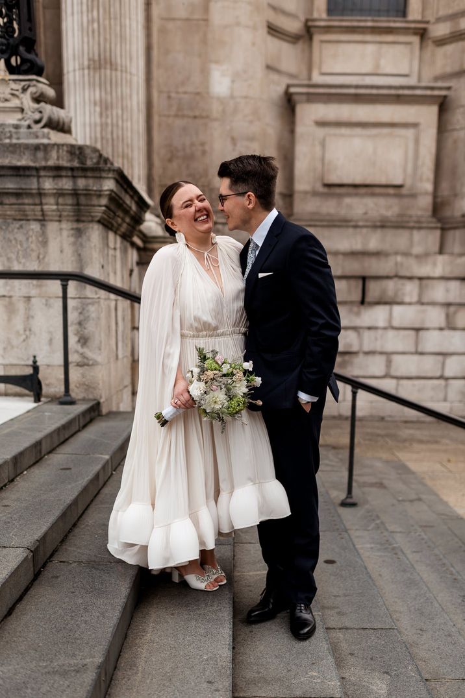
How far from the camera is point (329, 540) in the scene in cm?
375

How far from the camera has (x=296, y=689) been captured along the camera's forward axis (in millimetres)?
2150

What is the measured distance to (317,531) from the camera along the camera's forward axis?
2521mm

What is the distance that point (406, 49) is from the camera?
30.6ft

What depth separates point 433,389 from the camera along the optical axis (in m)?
8.47

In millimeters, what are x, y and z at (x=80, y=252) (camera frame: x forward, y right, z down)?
(4793, -1264, -809)

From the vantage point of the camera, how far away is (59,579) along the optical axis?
8.20ft

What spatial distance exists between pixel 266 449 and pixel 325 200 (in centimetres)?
739

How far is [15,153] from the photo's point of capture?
4.59 metres

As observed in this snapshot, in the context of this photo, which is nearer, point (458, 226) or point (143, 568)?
point (143, 568)

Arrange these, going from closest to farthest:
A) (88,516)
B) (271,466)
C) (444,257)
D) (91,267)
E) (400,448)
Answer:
(271,466) → (88,516) → (91,267) → (400,448) → (444,257)

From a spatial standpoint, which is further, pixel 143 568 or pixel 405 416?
pixel 405 416

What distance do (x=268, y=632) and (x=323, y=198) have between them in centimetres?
775

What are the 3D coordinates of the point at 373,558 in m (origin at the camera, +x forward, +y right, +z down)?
(3.71, 0.91, 1.35)

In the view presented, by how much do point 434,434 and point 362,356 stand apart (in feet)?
4.90

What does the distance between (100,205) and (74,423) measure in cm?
178

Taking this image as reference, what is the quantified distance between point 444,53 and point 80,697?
10.2 metres

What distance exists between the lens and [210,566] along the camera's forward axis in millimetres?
2695

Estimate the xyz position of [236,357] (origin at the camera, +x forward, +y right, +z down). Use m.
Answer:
(2.52, 0.02, 0.04)

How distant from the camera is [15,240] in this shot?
15.6ft

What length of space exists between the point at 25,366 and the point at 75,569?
2.60 meters

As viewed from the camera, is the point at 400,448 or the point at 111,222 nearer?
the point at 111,222

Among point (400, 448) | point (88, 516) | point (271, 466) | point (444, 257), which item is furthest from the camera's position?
point (444, 257)
